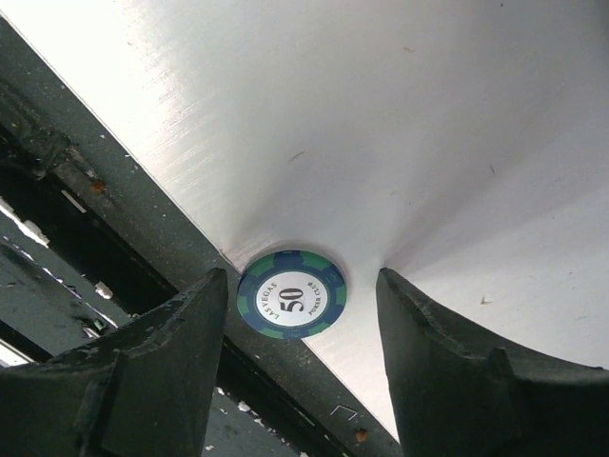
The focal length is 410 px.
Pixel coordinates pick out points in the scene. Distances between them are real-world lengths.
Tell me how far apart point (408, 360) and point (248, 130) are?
0.250 ft

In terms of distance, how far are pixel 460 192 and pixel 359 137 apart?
1.58 inches

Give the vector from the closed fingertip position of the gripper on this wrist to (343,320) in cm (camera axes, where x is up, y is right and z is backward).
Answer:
(-1.9, 1.6, -1.1)

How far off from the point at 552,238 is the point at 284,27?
0.386 ft

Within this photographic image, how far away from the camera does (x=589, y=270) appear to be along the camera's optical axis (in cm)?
15.7

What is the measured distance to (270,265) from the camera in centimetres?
14.2

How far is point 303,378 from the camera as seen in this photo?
7.97 inches

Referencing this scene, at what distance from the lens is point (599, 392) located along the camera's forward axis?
0.137ft

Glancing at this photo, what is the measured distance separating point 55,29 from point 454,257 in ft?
0.458

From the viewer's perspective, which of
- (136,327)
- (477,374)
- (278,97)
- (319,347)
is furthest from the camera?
(319,347)

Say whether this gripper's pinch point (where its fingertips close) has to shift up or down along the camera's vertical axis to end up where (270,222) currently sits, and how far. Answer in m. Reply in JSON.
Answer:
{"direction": "up", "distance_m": 0.019}

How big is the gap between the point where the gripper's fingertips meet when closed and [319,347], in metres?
0.038

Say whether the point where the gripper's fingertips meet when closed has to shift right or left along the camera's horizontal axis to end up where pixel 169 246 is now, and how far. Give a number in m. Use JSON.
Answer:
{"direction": "left", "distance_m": 0.051}

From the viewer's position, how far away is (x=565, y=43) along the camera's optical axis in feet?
0.369

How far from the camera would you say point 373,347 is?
0.170 m

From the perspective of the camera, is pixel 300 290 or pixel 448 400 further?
pixel 300 290

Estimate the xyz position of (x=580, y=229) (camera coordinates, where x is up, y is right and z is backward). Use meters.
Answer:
(-0.001, 0.099, -0.146)

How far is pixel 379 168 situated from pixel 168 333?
78 millimetres

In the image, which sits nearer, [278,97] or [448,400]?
[448,400]

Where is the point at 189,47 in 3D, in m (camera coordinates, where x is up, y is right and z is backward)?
(0.047, -0.030, -0.107)

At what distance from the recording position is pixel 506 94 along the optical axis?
4.68 inches

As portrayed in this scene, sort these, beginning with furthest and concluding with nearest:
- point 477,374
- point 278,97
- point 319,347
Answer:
1. point 319,347
2. point 278,97
3. point 477,374

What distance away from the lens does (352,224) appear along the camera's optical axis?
13.8cm

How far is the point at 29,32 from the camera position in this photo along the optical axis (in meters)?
0.102

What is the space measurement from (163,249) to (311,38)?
0.314 feet

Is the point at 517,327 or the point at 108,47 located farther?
the point at 517,327

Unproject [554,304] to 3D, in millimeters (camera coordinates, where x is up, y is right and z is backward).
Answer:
(-31, 101, -164)
